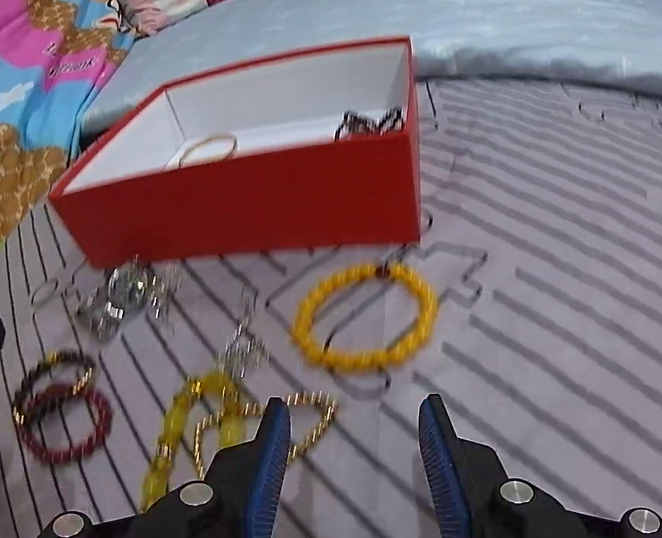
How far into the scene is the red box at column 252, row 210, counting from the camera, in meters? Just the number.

0.226

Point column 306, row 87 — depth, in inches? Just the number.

13.9

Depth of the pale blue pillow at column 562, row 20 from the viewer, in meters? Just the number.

0.421

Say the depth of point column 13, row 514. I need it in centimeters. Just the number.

15.6

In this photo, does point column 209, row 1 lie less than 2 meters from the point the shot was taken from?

Yes.

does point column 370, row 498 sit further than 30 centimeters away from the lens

No.

